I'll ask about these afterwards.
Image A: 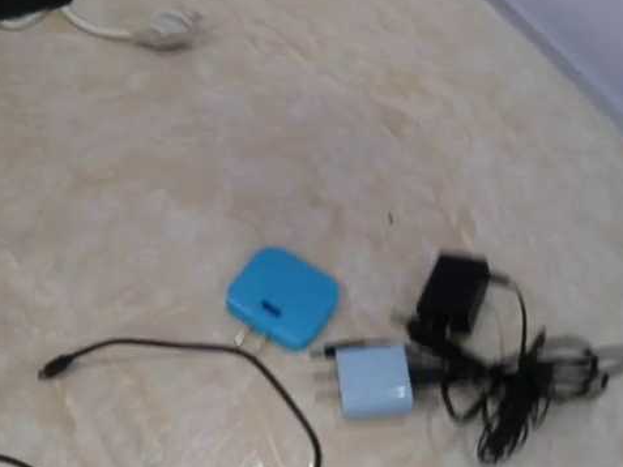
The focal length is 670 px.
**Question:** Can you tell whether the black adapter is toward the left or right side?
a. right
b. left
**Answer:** a

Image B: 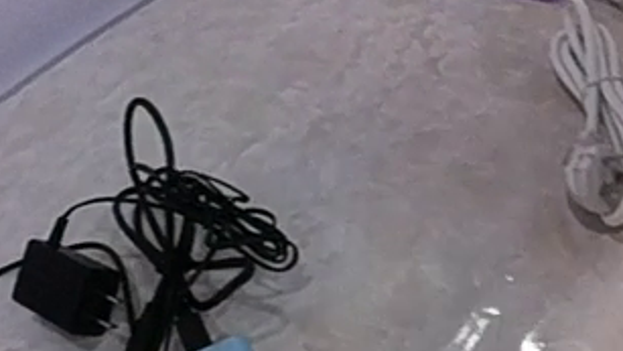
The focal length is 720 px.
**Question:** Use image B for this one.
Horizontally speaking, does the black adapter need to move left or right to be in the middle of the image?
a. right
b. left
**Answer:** a

